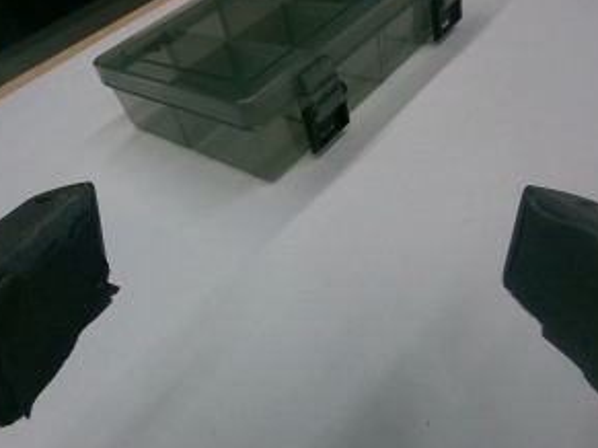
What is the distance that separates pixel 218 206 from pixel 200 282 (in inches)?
1.75

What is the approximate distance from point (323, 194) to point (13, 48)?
1.735m

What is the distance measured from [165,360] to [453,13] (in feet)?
0.807

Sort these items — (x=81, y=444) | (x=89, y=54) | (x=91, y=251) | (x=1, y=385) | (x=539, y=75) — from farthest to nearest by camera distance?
(x=89, y=54) → (x=539, y=75) → (x=81, y=444) → (x=91, y=251) → (x=1, y=385)

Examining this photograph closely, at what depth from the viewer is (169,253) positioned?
0.196 metres

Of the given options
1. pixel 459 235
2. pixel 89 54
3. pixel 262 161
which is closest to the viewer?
pixel 459 235

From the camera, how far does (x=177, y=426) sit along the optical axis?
0.140 m

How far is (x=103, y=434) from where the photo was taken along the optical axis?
0.468 ft

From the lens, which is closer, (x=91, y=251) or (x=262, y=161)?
(x=91, y=251)

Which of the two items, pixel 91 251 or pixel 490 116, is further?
pixel 490 116

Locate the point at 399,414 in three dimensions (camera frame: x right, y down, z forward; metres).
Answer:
(0.029, 0.055, 0.131)

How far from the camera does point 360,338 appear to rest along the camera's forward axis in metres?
0.150

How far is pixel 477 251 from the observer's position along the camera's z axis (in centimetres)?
16.5

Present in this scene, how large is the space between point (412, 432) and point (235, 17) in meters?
0.264

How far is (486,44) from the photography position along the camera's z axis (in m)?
0.262

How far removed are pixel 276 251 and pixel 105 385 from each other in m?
0.081

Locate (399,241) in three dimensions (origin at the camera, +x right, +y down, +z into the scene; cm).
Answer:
(3.9, 0.7, 17.6)

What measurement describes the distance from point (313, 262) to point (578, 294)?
10.6 centimetres

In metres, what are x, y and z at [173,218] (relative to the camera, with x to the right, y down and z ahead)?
(-0.061, -0.002, 0.212)

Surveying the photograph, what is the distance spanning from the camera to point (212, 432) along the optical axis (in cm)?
13.7

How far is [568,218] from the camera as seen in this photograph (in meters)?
0.080

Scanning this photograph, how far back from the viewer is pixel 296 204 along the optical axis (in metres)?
0.202

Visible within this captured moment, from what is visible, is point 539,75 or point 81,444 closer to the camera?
point 81,444
